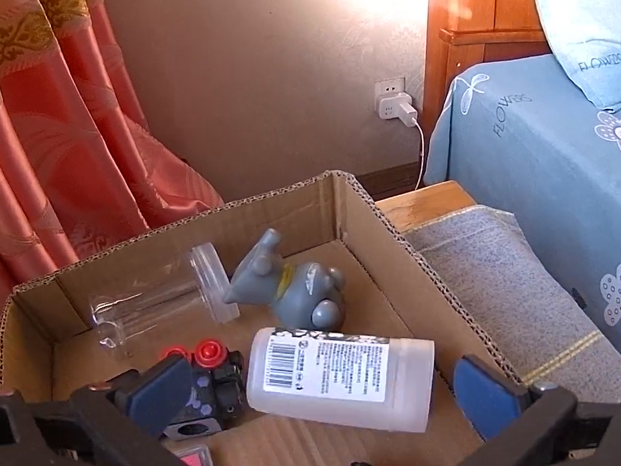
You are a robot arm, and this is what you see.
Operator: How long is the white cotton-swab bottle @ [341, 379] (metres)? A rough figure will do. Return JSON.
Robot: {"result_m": 0.08}
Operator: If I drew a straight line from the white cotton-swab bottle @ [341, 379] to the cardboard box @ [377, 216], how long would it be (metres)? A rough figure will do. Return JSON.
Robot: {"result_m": 0.11}
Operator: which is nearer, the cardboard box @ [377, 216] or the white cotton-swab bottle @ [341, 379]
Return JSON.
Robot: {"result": "white cotton-swab bottle"}
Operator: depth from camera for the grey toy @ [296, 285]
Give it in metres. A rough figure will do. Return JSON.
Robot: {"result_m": 0.25}
